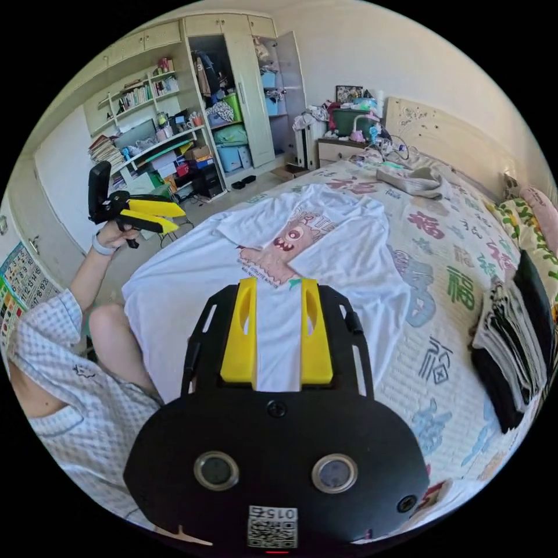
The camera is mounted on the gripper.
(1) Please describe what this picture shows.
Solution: A fisheye view of a bedroom shows a white printed T-shirt spread on a bed in front of a black and yellow gripper, with a person holding a second gripper at the left and shelves and an open wardrobe in the background.
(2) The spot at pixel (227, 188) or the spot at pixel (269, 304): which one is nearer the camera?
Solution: the spot at pixel (269, 304)
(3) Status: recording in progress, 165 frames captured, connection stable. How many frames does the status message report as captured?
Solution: 165 frames.
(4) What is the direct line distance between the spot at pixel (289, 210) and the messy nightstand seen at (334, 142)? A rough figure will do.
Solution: about 140cm
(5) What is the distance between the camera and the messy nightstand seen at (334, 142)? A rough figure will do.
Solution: about 115cm
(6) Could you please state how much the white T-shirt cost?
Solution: The price cannot be determined from the photo.
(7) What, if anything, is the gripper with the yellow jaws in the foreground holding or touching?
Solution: It does not appear to be gripping anything, although its open jaws are positioned over the white T-shirt.
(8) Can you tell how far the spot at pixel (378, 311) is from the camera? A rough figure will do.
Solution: about 23cm
